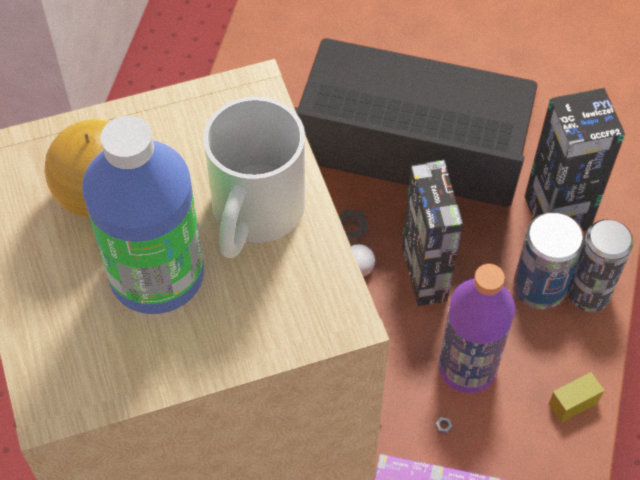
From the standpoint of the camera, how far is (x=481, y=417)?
4.650 ft

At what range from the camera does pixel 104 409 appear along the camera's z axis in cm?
81.2

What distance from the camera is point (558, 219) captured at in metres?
1.41

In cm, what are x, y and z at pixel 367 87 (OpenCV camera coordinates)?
(6.4, -20.5, 165.4)

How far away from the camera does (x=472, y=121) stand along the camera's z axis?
63.91 inches

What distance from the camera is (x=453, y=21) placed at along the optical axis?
1.73m

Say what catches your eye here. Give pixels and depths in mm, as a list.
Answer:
- can (547,260): 1391 mm
- box (431,232): 1348 mm

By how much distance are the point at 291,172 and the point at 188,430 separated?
19.5 centimetres

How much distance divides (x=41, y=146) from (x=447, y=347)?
0.61m

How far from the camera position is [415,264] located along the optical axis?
1.46 metres

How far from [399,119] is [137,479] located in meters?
0.83

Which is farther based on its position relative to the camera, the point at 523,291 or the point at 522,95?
the point at 522,95

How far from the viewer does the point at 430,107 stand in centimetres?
163.6

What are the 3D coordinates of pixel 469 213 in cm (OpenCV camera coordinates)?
(19.0, -3.4, 156.3)

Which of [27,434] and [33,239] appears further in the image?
[33,239]

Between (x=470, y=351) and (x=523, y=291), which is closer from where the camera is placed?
(x=470, y=351)

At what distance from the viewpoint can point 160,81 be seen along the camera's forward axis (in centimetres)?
276.4

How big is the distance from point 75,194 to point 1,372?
1632mm
